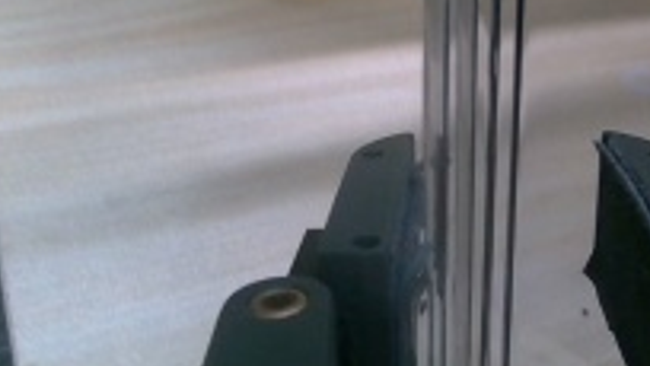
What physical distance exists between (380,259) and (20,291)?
12.0cm

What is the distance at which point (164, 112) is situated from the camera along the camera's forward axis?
0.190 metres

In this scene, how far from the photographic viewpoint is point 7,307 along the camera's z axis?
0.167 meters

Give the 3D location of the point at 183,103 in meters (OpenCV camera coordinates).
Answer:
(-0.037, -0.022, 0.192)

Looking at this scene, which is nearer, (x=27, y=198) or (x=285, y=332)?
(x=285, y=332)

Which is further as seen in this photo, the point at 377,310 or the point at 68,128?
the point at 68,128

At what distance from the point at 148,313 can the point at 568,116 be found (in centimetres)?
14.7

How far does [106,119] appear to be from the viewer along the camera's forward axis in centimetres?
18.6

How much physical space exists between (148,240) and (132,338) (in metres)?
0.024

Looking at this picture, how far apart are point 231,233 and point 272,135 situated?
0.100 feet

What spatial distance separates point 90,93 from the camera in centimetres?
18.8

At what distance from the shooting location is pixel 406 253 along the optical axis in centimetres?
8.0

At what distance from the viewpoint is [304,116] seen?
0.658ft

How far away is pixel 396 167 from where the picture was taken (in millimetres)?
93

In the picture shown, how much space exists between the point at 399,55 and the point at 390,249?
0.151m

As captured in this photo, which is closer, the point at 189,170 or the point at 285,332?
the point at 285,332

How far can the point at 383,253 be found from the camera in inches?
2.91

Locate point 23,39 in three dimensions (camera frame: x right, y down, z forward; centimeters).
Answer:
(-7.5, -3.7, 18.9)

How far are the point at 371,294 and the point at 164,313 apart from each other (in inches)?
4.23

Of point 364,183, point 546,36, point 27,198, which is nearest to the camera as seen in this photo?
point 364,183

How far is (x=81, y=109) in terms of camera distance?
18.6cm

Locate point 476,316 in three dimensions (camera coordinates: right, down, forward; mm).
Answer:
(20, 17, 89)

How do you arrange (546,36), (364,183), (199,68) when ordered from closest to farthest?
(364,183)
(199,68)
(546,36)
